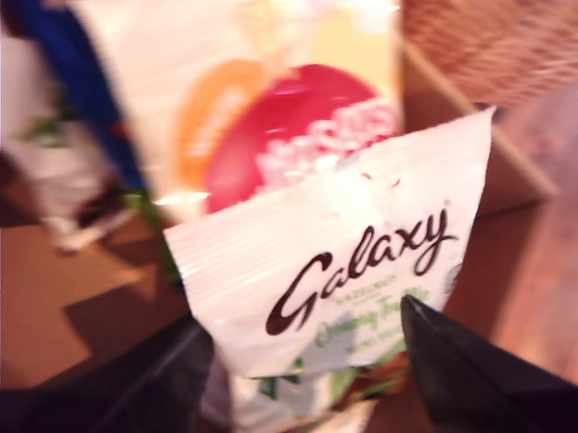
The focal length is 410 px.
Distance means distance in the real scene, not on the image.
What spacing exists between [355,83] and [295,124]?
0.04 metres

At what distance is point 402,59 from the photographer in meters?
0.19

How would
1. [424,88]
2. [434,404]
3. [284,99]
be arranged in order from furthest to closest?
[424,88], [284,99], [434,404]

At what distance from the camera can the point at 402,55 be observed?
0.19 meters

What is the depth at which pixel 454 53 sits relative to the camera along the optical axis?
0.24 meters

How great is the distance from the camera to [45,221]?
17.0 centimetres

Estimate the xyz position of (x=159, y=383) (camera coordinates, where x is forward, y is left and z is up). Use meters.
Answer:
(0.091, 0.030, -0.036)

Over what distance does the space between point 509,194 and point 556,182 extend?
0.359 feet

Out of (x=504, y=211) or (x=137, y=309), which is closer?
(x=137, y=309)

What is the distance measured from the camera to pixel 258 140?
0.14 metres

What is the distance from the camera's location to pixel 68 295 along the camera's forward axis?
0.553 ft

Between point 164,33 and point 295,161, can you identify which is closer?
point 164,33

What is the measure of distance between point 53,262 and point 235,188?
0.09m

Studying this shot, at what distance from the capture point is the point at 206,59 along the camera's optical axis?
0.13 meters

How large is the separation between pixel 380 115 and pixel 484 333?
0.365 ft

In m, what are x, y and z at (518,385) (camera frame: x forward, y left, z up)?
(0.078, -0.043, -0.031)

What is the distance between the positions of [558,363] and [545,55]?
197mm

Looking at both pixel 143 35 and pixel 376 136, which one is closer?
pixel 143 35

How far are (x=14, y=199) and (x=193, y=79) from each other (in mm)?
99

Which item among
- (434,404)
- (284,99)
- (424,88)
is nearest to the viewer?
(434,404)

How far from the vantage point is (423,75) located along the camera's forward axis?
0.20m

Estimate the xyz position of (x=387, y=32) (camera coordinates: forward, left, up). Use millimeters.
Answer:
(173, -39, 80)

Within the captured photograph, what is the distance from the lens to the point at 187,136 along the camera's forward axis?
13.0 centimetres
